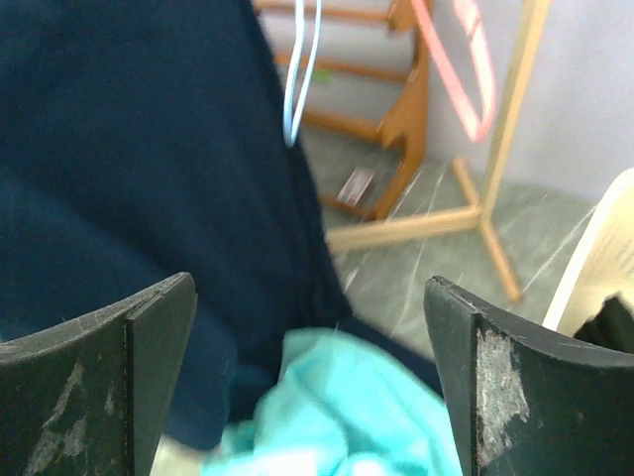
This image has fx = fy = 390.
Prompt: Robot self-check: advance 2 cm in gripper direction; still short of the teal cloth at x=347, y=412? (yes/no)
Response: Yes.

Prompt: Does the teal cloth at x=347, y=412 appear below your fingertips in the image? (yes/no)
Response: Yes.

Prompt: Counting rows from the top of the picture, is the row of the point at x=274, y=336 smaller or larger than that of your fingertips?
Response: Larger.

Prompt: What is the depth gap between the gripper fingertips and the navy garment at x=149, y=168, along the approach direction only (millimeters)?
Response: 128 mm.

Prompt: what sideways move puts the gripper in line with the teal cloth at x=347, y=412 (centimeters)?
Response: Right 2.8 cm.

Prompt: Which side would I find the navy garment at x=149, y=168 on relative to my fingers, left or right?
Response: Left.

